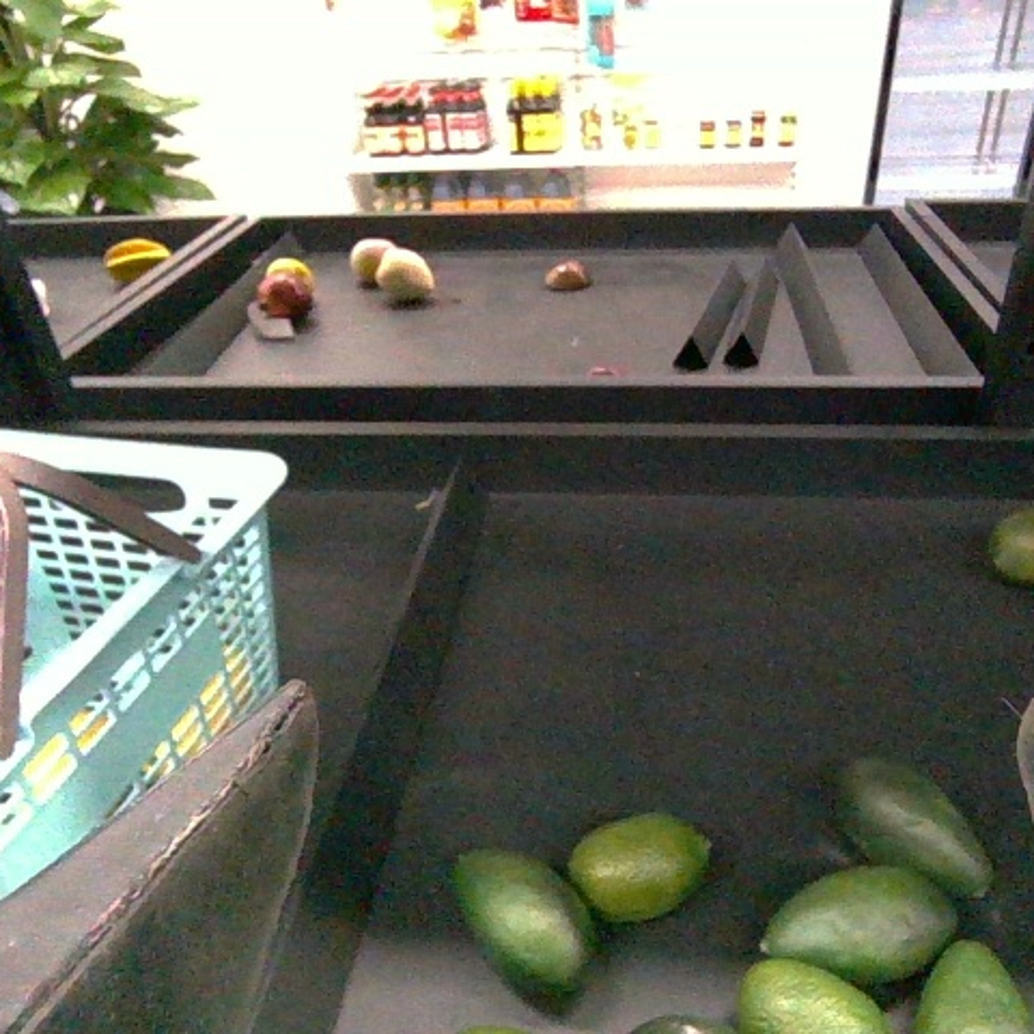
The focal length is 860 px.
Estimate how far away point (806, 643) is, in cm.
70.6
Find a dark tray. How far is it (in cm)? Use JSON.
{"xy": [686, 619], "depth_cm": 73.7}
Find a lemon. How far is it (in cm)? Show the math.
Position in the image: (636, 867)
Opposite edges: (593, 903), (689, 823)
Apparent size = √((689 − 593)² + (903 − 823)²) = 125 px
Physical size ≈ 7.4 cm
Distance from the camera = focal length × physical size / apparent size = 860 × 7.4 / 125 = 50.9 cm
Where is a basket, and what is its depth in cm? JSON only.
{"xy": [130, 711], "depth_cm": 44.7}
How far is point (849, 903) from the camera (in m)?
0.452
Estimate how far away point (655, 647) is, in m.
0.708
